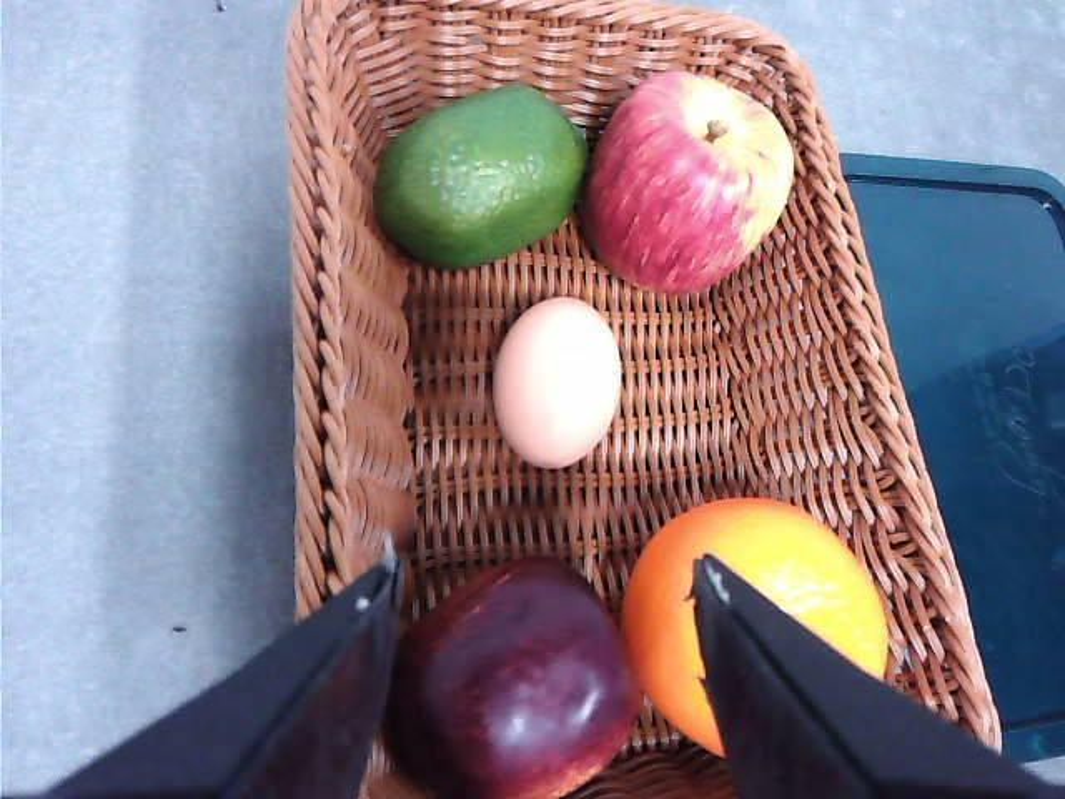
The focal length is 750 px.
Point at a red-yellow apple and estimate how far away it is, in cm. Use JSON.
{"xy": [689, 183], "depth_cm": 24.8}
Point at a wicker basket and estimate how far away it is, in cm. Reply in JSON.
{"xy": [762, 390], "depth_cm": 29.3}
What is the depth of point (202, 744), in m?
0.08
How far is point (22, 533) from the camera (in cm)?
23.3
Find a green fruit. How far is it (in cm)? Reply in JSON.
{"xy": [478, 178], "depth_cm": 24.5}
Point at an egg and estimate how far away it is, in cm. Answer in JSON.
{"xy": [556, 375], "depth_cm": 24.3}
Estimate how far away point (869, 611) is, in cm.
22.0
